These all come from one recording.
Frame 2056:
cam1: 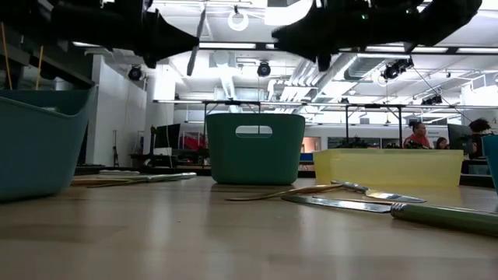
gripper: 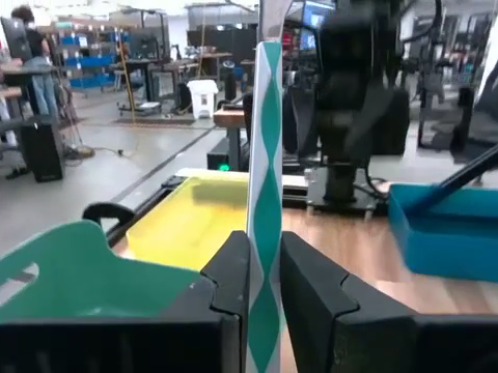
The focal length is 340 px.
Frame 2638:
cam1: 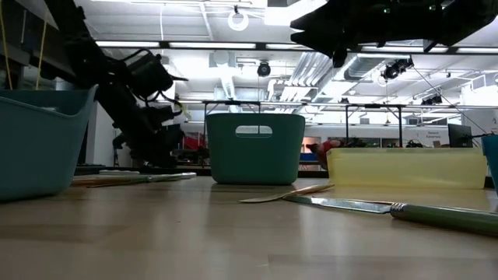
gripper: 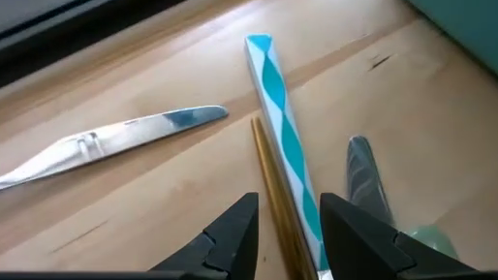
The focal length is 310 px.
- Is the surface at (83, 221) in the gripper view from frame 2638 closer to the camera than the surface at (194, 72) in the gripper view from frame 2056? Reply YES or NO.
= YES
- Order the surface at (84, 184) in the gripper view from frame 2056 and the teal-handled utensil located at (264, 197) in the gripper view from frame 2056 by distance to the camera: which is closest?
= teal-handled utensil located at (264, 197) in the gripper view from frame 2056
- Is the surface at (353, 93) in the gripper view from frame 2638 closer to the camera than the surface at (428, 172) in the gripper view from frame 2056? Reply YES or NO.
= YES
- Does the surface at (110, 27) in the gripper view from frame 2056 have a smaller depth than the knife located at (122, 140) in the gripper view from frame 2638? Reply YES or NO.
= NO
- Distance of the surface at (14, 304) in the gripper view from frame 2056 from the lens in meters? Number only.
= 0.3
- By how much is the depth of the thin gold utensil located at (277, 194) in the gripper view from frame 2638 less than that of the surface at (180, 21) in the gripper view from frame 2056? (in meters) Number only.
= 5.0
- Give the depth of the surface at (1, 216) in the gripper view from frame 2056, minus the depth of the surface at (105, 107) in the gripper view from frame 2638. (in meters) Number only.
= 2.3
